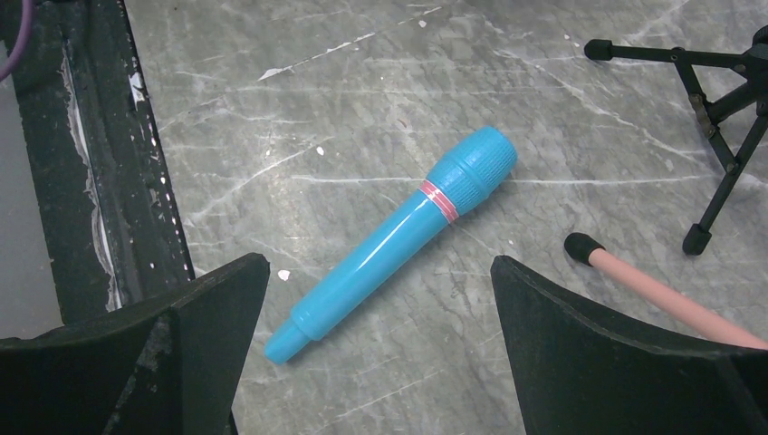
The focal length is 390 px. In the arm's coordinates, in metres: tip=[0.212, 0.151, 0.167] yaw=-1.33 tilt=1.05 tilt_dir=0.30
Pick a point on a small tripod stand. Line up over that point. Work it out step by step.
Small tripod stand: pixel (747, 62)
Where the gripper would land: (406, 276)
Offset right in the image ≈ 0.212 m
Offset up in the image ≈ 0.124 m
Image right, in the arm's axes = (cos(yaw), sin(yaw)) = (cos(-1.33), sin(-1.33)) = (0.238, -0.971)
Image up, in the arm's axes = (-sin(yaw), cos(yaw)) = (0.971, 0.238)
Move = offset right * image right + offset up * image up = 0.212 * (0.238, -0.971) + 0.124 * (0.971, 0.238) = (0.171, -0.176) m
Target = tip + move = (0.212, 0.151) + (0.171, -0.176) = (0.383, -0.025) m
Distance to move = sqrt(0.171^2 + (-0.176)^2) = 0.245 m
Lined up before the move (within 0.02 m)? 0.245 >= 0.02, so no
